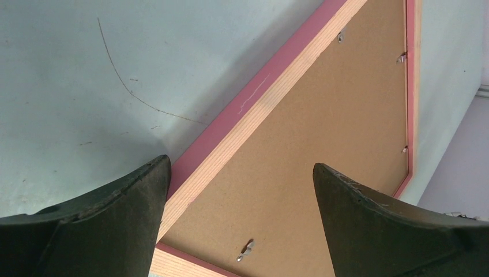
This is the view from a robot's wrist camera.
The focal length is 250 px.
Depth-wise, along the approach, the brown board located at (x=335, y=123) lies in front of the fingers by 9.0 centimetres.
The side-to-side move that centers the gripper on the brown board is 9.3 centimetres right.
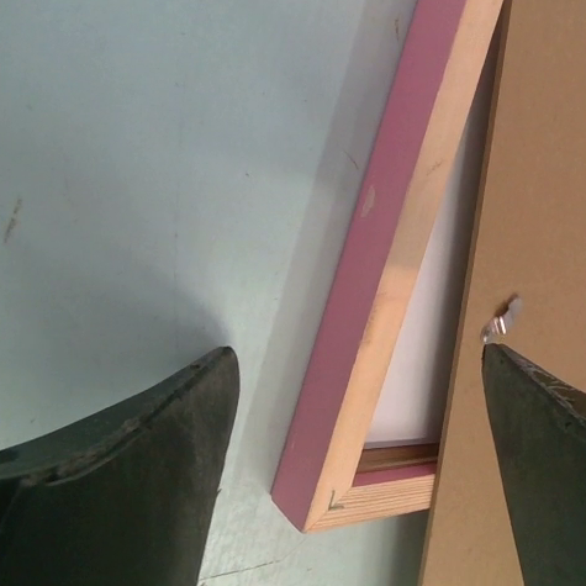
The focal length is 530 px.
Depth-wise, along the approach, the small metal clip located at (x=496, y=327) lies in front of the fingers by 4.5 centimetres.
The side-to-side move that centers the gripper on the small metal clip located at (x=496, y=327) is 5.8 centimetres right.
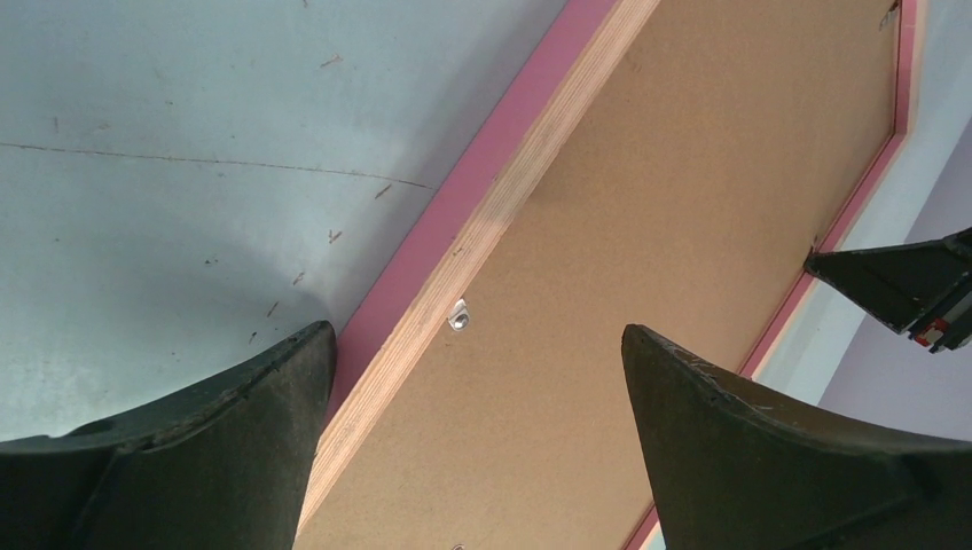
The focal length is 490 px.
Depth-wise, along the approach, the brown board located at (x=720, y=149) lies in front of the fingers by 12.4 centimetres.
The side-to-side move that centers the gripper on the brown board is 11.8 centimetres right.
